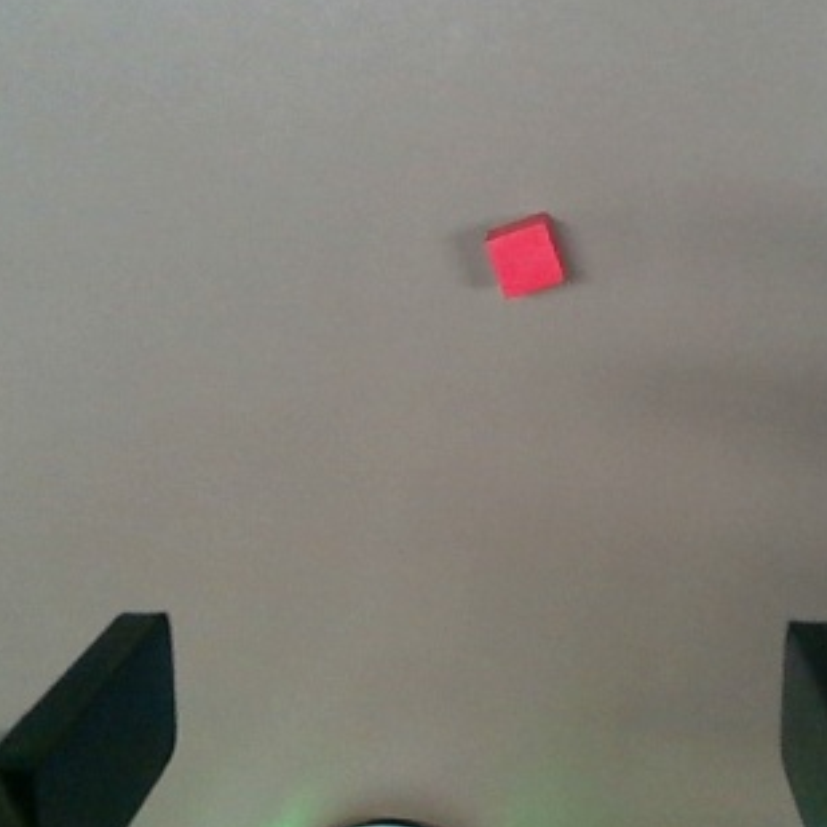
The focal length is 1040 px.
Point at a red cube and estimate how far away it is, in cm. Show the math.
Location: (523, 250)
Opposite edges: (516, 223), (534, 290)
Apparent size = √((534 − 516)² + (290 − 223)²) = 69 px
True size ≈ 3.9 cm
Depth = focal length × true size / apparent size = 1040 × 3.9 / 69 = 58.8 cm
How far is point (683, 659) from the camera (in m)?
0.655
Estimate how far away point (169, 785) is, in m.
0.692
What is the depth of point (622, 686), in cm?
66.1
